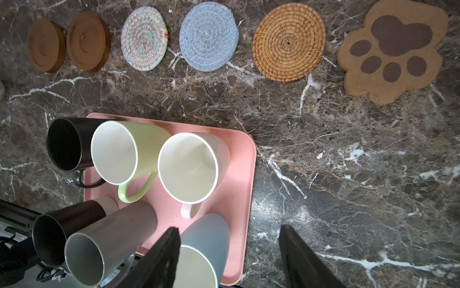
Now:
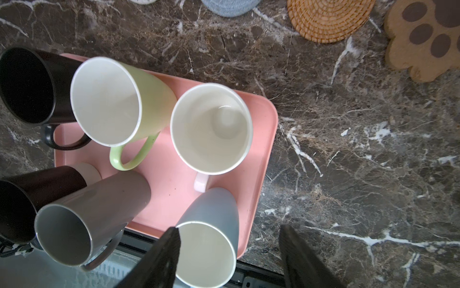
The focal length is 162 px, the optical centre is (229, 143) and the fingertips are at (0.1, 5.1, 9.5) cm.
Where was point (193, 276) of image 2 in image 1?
out of view
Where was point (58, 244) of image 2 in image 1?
[80, 267]
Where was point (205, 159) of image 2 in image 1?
[188, 190]
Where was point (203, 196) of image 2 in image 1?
[196, 222]
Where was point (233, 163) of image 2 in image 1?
[207, 193]
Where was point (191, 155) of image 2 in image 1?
[176, 188]
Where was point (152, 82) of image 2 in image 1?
[149, 131]
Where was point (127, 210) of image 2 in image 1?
[136, 235]
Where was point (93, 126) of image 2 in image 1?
[106, 170]
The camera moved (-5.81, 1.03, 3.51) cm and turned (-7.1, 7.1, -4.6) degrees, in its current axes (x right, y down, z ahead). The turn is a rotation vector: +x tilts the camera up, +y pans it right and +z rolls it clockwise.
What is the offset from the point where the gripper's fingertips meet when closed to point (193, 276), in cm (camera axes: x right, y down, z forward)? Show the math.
Match in image 1: out of view, so can't triangulate
Depth by eye ≈ 19.4 cm
Right of the camera ≈ -4.2 cm
Down from the camera ≈ 15.0 cm
From the fingertips = (right, down, depth) - fingertips = (-4.2, 15.0, 19.4) - (0.1, 5.1, 9.5) = (-4.3, 9.9, 9.9) cm
Between the fingers? no
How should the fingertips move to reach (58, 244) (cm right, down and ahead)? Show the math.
Match in image 1: (80, 267)
Lens distortion: small
With the camera's turn undone = (80, 267) rotated by (7.1, -7.1, 4.6) degrees = (44, 238)
Disparity in x = 44 - 58 = -14 px
Pixels from centre = 44 - 229 = -185 px
Depth = (focal length · move right - pixels from centre · move ahead) / disparity = (162 · (-5.81) - (-185) · 3.51) / (-14) = (-941.22 - (-649.35)) / (-14) = -291.87 / (-14) = 20.8 cm
Right of the camera ≈ -22.1 cm
Down from the camera ≈ 12.1 cm
From the fingertips = (right, down, depth) - fingertips = (-22.1, 12.1, 20.8) - (0.1, 5.1, 9.5) = (-22.2, 7.0, 11.3) cm
Between the fingers? no
